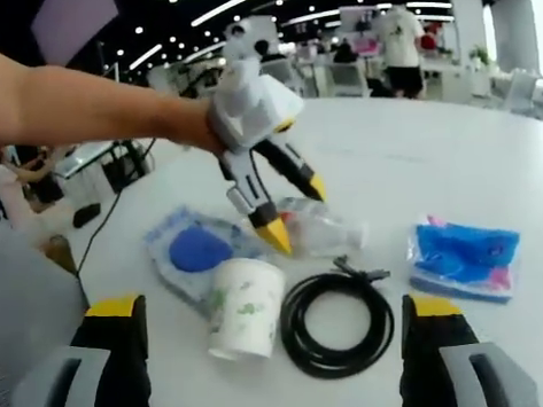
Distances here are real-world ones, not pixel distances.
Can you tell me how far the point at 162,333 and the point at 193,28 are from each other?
608.9 cm

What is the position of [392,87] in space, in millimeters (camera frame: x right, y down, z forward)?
(1325, -1256, 2217)

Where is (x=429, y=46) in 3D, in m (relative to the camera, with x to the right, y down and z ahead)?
(3.311, -3.221, 3.467)

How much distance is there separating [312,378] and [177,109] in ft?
0.95

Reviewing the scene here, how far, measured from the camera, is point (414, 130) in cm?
56.1

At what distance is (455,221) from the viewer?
0.876ft

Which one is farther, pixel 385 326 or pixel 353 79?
pixel 353 79

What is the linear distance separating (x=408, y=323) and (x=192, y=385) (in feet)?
0.65

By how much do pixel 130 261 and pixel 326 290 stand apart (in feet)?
1.02

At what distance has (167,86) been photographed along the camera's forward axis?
4.86 m

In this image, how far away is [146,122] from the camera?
22.8cm

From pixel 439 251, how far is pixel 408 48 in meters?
2.62

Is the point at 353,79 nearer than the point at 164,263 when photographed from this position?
No

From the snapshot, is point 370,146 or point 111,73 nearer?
point 370,146

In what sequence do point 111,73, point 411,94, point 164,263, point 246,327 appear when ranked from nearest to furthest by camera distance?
point 246,327 → point 164,263 → point 111,73 → point 411,94

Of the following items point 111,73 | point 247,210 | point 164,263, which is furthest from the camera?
point 111,73

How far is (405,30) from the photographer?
173.2 cm

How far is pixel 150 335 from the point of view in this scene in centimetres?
22.5

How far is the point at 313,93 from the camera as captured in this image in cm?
354.6

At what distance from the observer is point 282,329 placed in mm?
207

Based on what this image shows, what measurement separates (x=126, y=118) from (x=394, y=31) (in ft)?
8.90

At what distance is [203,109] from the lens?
0.764 ft

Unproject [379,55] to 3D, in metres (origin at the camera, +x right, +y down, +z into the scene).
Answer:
(1.422, -1.926, 2.538)
